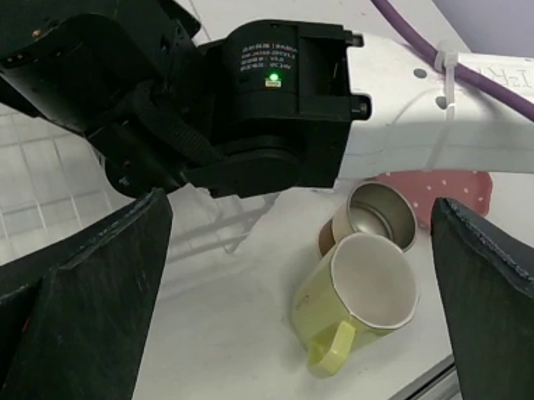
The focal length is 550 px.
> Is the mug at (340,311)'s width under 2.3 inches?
Nope.
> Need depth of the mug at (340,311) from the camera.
Approximately 42.6 centimetres.
